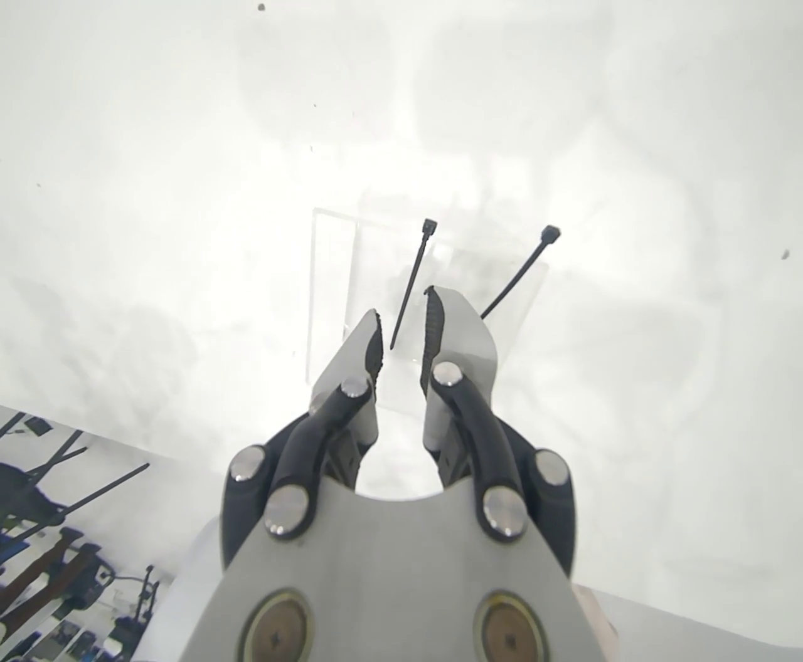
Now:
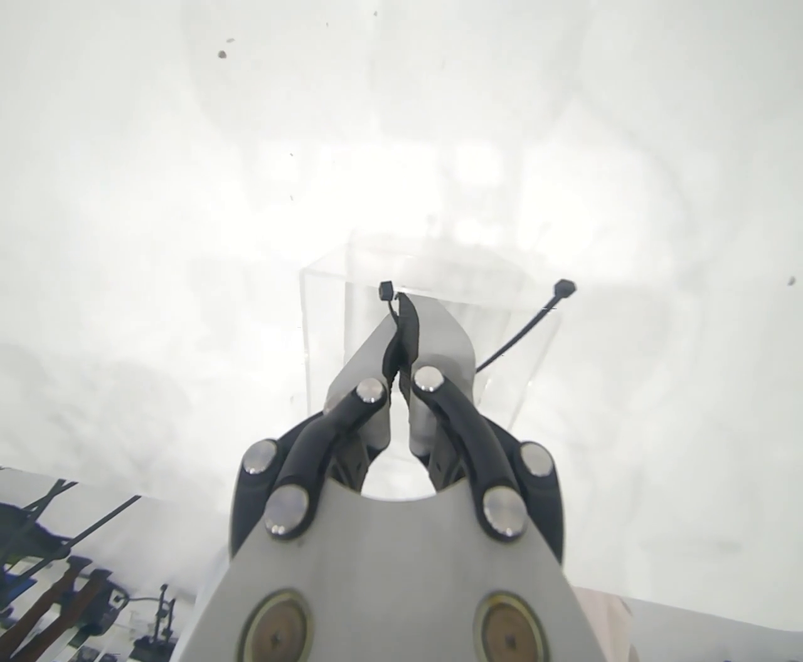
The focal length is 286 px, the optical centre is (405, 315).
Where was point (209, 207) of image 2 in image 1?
[236, 153]
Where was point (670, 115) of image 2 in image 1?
[672, 79]
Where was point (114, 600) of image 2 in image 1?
[100, 577]
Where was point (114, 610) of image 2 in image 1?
[99, 587]
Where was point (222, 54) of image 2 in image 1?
[261, 7]
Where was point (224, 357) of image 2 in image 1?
[234, 307]
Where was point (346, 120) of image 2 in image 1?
[369, 72]
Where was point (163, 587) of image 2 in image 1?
[149, 568]
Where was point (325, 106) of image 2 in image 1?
[351, 57]
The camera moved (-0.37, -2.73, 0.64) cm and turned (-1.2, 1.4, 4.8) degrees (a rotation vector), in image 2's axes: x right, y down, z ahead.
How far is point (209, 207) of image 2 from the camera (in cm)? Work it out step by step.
Match in image 1: (236, 153)
Lens distortion: small
Corrected for the turn = (236, 153) rotated by (1.2, -1.4, -4.8) degrees = (211, 158)
Shift in y = 158 - 207 = -49 px
Pixels from centre = 158 - 315 = -157 px
Depth = (focal length × move down - pixels from centre × move ahead) / shift = (286 × (-2.73) - (-157) × 0.64) / (-49) = (-780.78 - (-100.48)) / (-49) = -680.3 / (-49) = 13.9 cm
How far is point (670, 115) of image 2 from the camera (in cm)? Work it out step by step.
Match in image 1: (672, 79)
Lens distortion: small
Corrected for the turn = (672, 79) rotated by (1.2, -1.4, -4.8) degrees = (643, 53)
Shift in y = 53 - 115 = -62 px
Pixels from centre = 53 - 315 = -262 px
Depth = (focal length × move down - pixels from centre × move ahead) / shift = (286 × (-2.73) - (-262) × 0.64) / (-62) = (-780.78 - (-167.68)) / (-62) = -613.1 / (-62) = 9.9 cm
